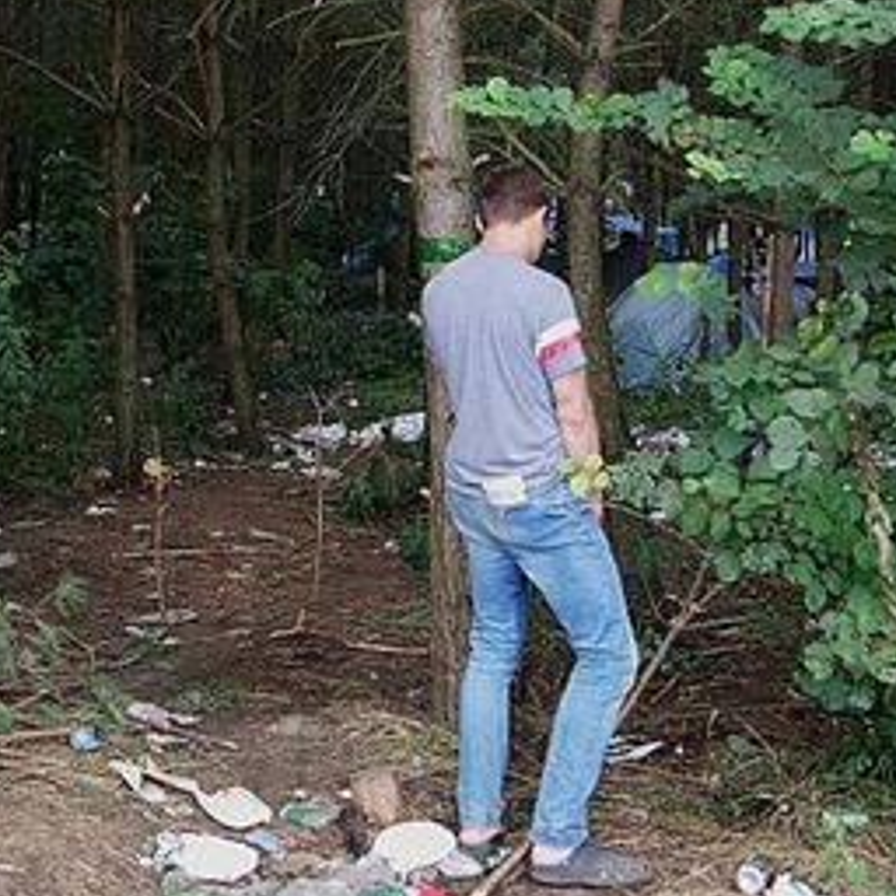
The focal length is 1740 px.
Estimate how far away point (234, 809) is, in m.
4.512
